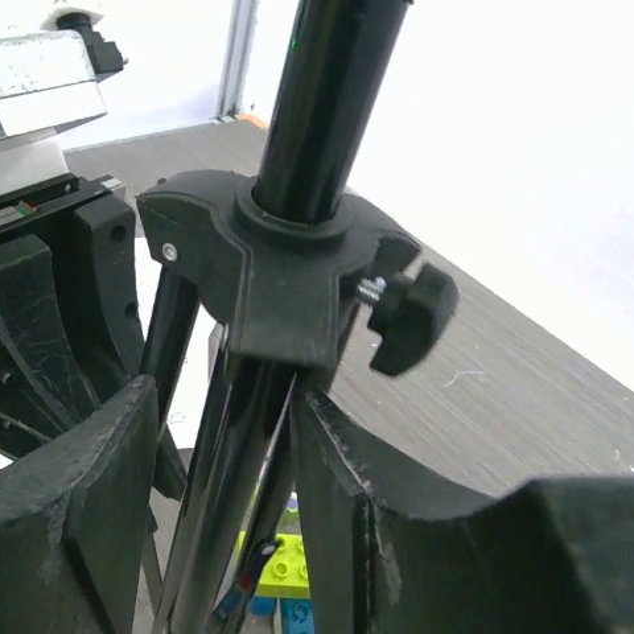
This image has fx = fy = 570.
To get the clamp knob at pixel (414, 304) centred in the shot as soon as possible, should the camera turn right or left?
right
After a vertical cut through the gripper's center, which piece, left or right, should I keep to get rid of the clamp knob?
left
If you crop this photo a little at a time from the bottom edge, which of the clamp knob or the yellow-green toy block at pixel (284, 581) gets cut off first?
the yellow-green toy block
